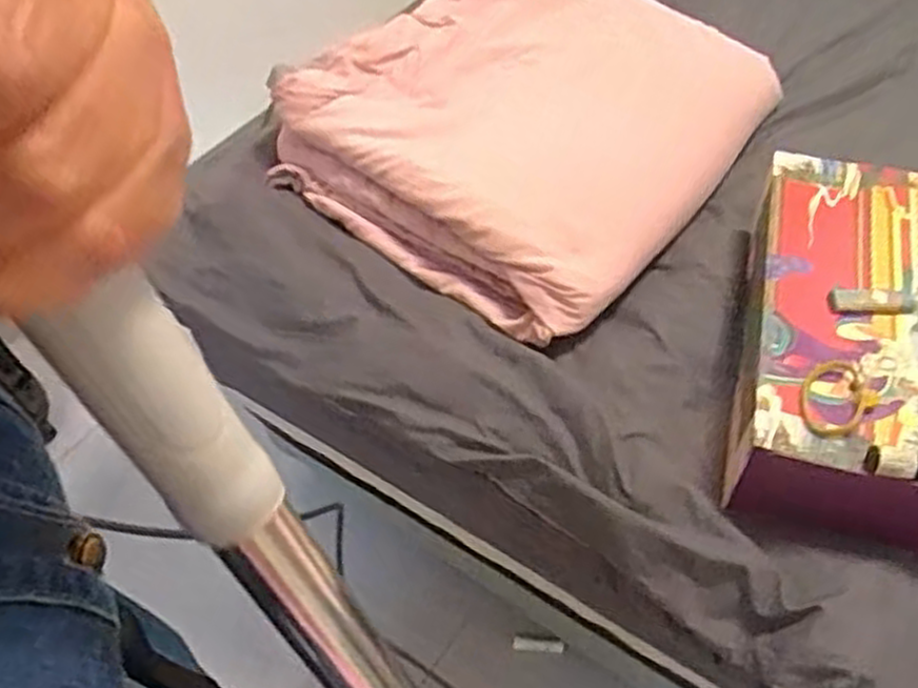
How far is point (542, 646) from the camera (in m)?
1.230
